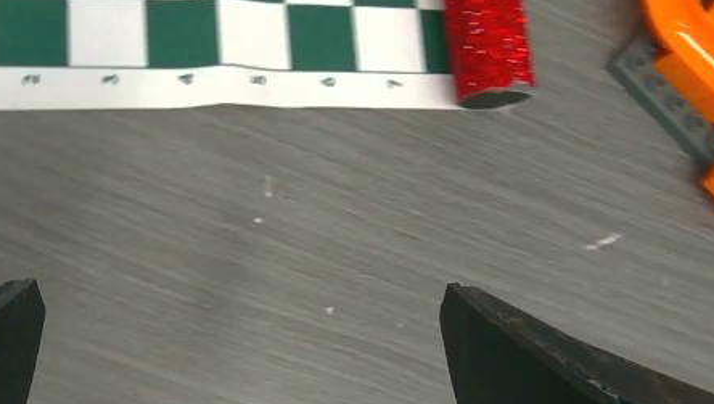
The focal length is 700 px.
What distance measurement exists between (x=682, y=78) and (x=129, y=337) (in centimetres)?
33.1

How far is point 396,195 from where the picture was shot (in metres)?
0.37

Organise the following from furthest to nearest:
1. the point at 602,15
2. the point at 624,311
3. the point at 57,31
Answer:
the point at 602,15 → the point at 624,311 → the point at 57,31

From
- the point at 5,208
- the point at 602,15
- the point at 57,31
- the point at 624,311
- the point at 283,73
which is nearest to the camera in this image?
the point at 5,208

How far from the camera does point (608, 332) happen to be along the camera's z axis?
390mm

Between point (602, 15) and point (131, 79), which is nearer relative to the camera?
point (131, 79)

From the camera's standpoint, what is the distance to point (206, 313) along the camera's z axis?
32.2cm

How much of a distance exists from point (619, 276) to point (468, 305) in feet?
0.94

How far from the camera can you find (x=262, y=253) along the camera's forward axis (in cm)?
33.7

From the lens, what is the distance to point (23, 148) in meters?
0.31

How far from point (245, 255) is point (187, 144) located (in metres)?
0.06

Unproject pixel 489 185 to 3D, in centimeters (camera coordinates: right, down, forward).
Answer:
(6.9, -0.8, 38.5)

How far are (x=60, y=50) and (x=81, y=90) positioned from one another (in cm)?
2.3

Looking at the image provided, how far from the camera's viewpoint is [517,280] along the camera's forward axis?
1.243 ft

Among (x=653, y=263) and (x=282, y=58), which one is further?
(x=653, y=263)

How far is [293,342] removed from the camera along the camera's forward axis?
33.2cm

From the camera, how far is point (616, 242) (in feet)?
1.32

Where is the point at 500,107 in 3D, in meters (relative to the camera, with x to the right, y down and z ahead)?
(0.077, -0.052, 0.396)

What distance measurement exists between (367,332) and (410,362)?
0.088ft

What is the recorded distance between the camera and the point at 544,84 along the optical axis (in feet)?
1.35

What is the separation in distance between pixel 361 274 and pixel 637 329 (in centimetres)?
15.8

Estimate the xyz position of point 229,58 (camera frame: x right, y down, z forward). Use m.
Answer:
(-0.066, -0.073, 0.350)

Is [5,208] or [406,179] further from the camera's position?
[406,179]
